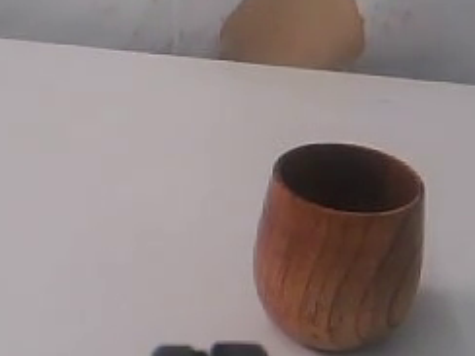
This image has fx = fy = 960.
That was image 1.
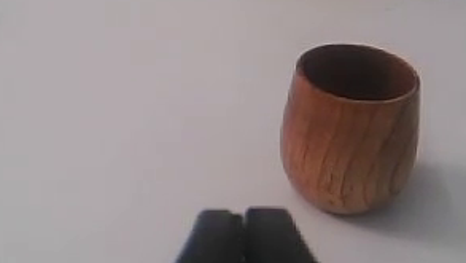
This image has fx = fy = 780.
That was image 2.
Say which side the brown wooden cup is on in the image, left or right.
Right

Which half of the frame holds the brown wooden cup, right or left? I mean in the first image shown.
Right

